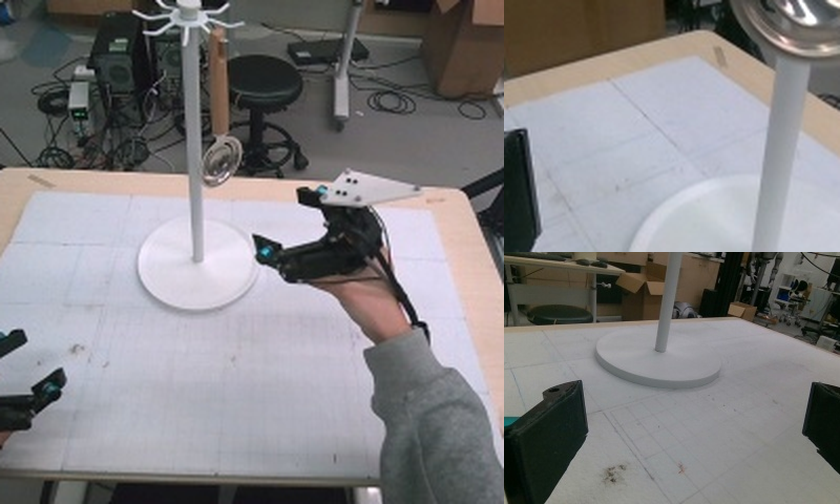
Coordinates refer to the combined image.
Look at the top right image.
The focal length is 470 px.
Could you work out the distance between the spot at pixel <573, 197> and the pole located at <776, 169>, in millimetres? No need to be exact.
219 millimeters
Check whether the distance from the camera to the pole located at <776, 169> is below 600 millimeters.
Yep
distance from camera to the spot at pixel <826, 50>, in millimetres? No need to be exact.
212 millimeters
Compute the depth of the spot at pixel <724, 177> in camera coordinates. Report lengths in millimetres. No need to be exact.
436 millimeters
